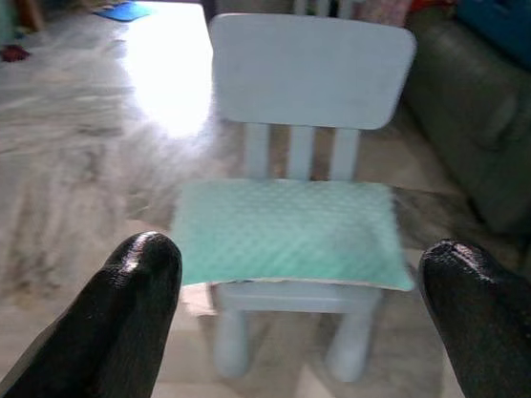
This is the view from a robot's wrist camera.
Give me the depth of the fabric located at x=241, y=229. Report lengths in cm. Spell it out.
Sixty-seven centimetres.

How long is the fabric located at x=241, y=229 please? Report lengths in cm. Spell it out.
Forty centimetres.

